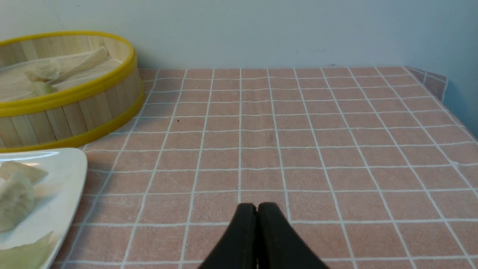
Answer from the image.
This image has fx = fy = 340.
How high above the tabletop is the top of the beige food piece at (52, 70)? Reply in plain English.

Measured up from the tabletop, the highest point of the beige food piece at (52, 70) is at 3.2 cm.

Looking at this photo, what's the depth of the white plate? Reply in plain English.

The distance between the lens and the white plate is 34.2 cm.

